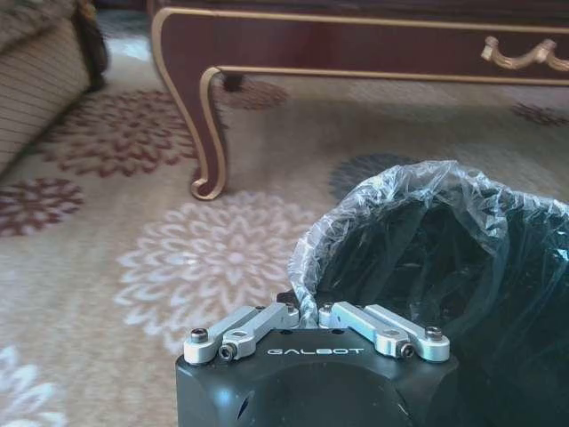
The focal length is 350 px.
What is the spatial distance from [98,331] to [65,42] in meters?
0.942

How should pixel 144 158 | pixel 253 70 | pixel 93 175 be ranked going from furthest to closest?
pixel 144 158 > pixel 93 175 > pixel 253 70

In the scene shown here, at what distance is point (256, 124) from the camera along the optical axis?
1.162m

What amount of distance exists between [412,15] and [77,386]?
2.624ft

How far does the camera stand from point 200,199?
849mm

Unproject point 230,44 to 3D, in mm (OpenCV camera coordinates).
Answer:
(-100, -312, 623)

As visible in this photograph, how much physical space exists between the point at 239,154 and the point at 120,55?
3.417 feet

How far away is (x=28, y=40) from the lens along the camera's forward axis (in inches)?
34.77

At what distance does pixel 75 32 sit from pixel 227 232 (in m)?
0.903

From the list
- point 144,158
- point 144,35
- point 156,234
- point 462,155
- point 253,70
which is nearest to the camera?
point 253,70

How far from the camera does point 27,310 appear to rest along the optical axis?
59.5 cm

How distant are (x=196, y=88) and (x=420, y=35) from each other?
1.402 ft

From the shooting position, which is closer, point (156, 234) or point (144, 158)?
point (156, 234)

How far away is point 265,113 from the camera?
4.062ft

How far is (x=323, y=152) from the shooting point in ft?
3.456

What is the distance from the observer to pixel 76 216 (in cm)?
78.0

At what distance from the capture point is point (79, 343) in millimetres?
556

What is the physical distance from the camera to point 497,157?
42.87 inches

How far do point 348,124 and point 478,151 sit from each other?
0.423 metres

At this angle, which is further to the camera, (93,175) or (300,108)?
(300,108)

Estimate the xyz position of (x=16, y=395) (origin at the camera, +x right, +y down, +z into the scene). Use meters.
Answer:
(-0.383, 0.251, 0.494)

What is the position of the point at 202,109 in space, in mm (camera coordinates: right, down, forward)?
(-170, -219, 705)

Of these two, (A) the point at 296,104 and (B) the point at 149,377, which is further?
(A) the point at 296,104
